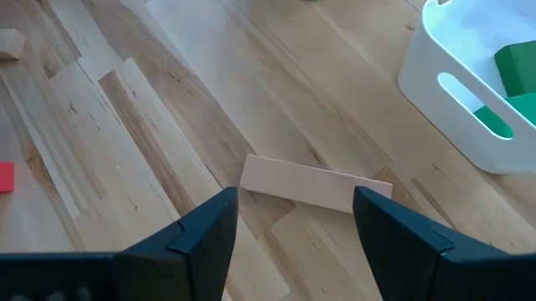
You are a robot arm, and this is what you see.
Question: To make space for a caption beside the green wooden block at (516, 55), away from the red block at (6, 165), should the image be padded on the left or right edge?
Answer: right

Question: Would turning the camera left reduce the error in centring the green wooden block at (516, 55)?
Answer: no

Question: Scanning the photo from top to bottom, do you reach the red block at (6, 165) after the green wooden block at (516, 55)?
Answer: yes

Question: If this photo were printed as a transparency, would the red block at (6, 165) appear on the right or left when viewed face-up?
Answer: left

